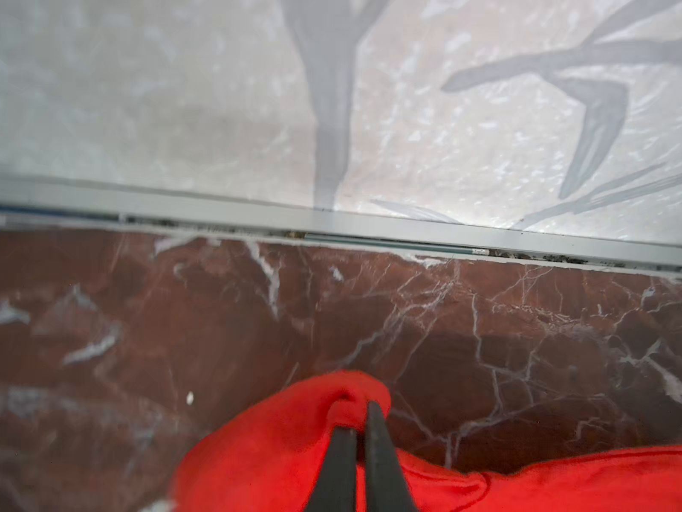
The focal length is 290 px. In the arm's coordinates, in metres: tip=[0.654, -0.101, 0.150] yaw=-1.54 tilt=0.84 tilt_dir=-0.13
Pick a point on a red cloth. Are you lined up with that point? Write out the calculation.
Red cloth: at (662, 475)
Spot straight below the gripper: (358, 420)
Error right in the picture ≈ 0.228 m
Error up in the picture ≈ -0.050 m
Picture right, in the arm's axes = (cos(yaw), sin(yaw)) = (cos(-1.54), sin(-1.54)) = (0.031, -1.000)
Picture up, in the arm's axes = (-sin(yaw), cos(yaw)) = (1.000, 0.031)
Move = error right × picture right + error up × picture up = 0.228 × (0.031, -1.000) + (-0.050) × (1.000, 0.031) = (-0.043, -0.230) m
Target = tip + move = (0.654, -0.101) + (-0.043, -0.230) = (0.611, -0.331) m
Length of the move = √((-0.043)² + (-0.230)²) = 0.234 m
Lined up (within 0.02 m)? 0.234 ≥ 0.02, so no
